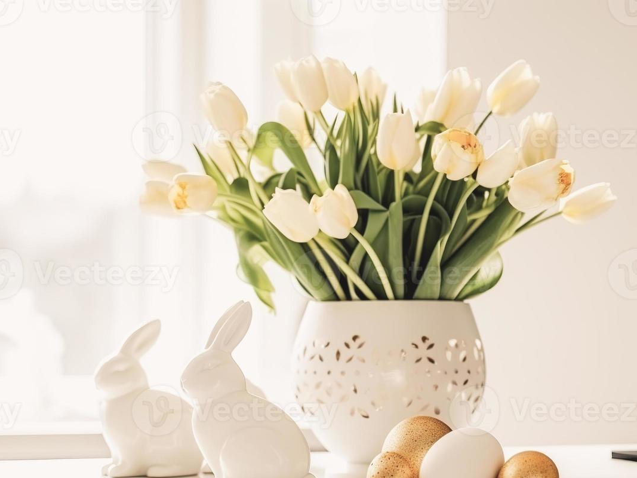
Q1. Estimate the distance from the camera to the white ceramic vase. (in inches) Answer in a sentence.
A1. It's about 41.1 inches away.

Q2. I'd like the real length of the white ceramic vase, please. (in inches) Tell me briefly.
A2. 5.5 inches or so.

Q3. Tell me how long the bouquet of white tulips is, end to end. (in inches) Answer in a sentence.
A3. It's 13.5 inches long.

